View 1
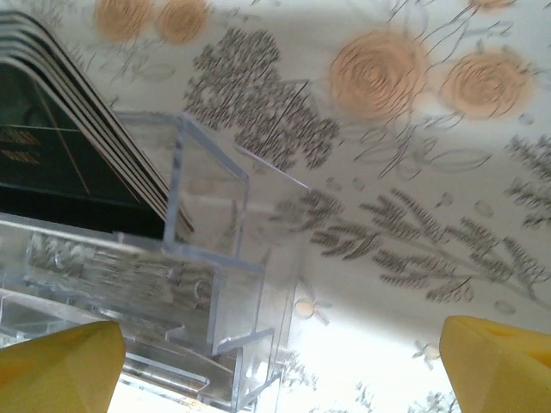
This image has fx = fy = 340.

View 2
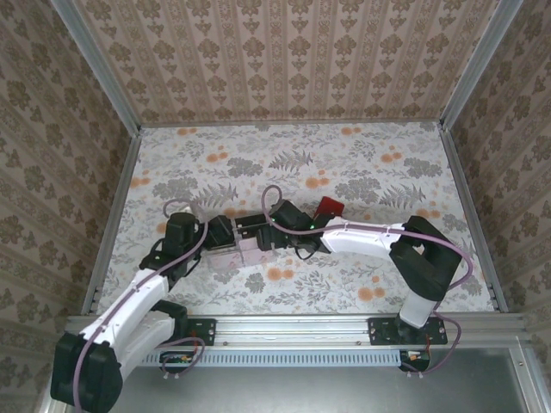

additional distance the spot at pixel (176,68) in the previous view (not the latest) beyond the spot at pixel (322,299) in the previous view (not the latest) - 0.031 m
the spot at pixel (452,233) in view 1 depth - 0.129 m
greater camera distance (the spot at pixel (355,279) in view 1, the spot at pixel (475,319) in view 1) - The spot at pixel (355,279) in view 1
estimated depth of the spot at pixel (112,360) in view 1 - 0.090 m
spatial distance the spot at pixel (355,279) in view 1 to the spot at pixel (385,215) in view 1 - 0.029 m
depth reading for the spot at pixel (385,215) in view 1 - 0.137 m
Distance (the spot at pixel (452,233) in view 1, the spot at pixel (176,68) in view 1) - 0.152 m
